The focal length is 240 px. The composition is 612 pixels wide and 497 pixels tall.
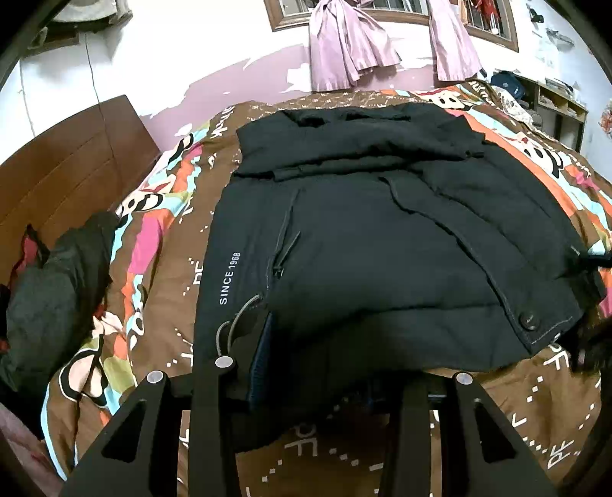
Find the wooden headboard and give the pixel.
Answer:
[64,168]

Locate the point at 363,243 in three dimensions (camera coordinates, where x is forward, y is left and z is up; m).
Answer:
(0.200, -0.049, 0.011)

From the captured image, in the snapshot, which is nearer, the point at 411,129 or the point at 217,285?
the point at 217,285

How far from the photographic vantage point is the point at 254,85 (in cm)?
96.2

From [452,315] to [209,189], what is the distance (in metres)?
0.453

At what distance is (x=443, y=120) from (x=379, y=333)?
49.0cm

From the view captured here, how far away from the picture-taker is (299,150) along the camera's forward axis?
340 mm

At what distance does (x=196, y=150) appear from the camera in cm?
77.6

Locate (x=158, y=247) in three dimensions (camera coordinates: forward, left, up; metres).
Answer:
(0.414, 0.305, 0.019)

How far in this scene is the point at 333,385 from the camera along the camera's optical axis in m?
0.132

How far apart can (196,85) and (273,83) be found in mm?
416

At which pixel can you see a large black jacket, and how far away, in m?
(382, 237), 0.207 m

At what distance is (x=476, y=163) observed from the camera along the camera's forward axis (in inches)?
11.32

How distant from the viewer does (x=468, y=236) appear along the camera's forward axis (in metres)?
0.195

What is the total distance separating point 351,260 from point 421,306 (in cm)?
6.6

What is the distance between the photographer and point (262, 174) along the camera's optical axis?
34.6cm

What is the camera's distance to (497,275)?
158mm

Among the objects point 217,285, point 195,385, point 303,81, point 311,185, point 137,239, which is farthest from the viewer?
point 303,81

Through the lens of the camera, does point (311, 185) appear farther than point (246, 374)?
Yes
